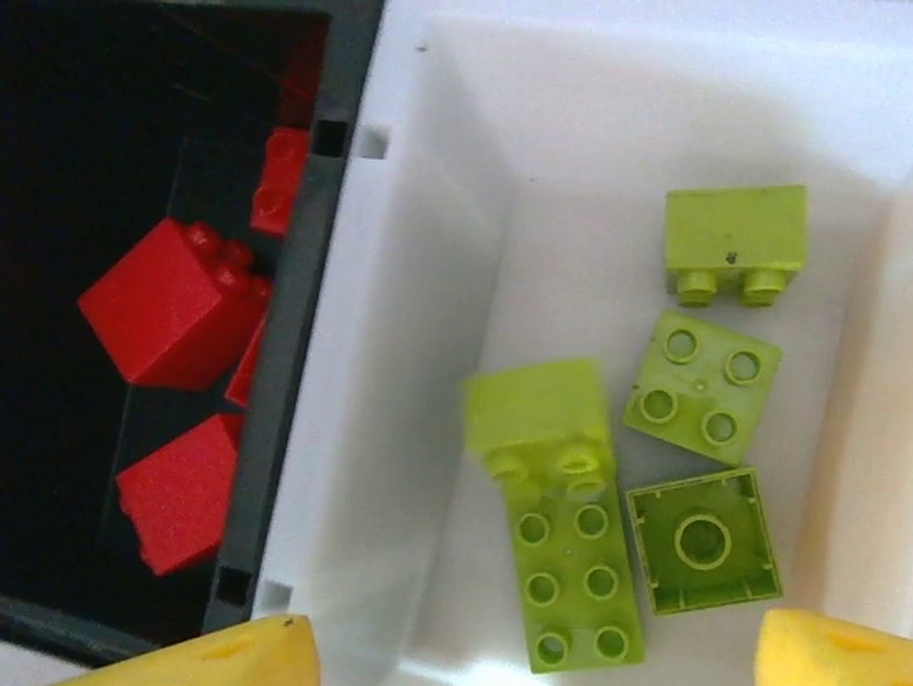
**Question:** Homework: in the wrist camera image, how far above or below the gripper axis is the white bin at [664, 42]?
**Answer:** Up by 8 cm

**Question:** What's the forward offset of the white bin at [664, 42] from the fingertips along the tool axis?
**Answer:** About 7 cm

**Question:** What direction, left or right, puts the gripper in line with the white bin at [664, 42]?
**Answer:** Right

